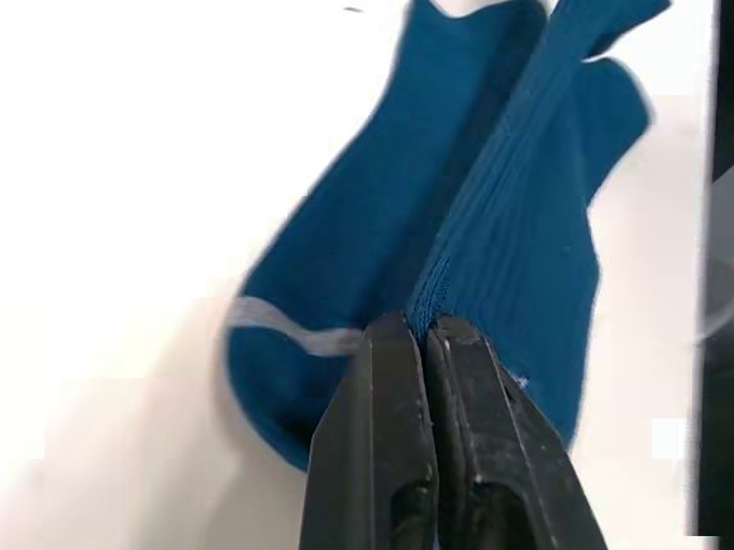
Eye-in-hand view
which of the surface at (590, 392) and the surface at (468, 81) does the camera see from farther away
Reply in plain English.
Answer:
The surface at (468, 81) is further away.
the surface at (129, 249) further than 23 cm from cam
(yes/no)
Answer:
no
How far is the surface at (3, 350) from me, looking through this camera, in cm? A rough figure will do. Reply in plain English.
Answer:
Its depth is about 11 cm.
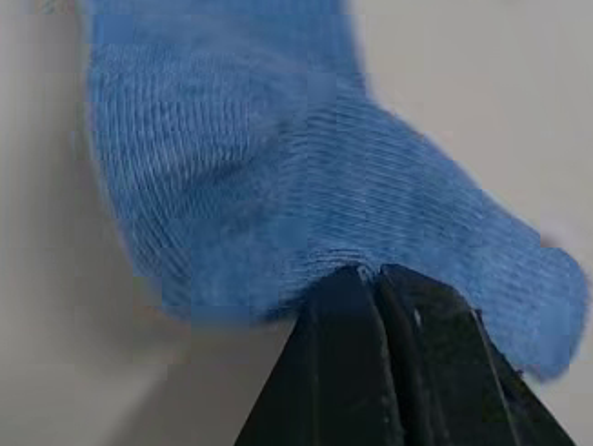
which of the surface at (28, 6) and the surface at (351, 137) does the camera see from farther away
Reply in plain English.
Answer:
The surface at (28, 6) is further away.
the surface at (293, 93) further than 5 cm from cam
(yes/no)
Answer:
yes
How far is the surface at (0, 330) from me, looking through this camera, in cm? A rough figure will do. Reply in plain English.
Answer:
Its depth is about 10 cm.
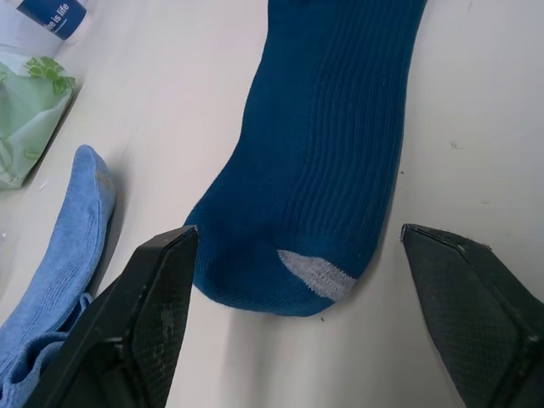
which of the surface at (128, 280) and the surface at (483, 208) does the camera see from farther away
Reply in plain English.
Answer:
The surface at (483, 208) is further away.
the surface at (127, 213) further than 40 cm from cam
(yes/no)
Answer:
no
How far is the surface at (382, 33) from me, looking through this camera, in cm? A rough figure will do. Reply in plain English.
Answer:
Its depth is about 14 cm.
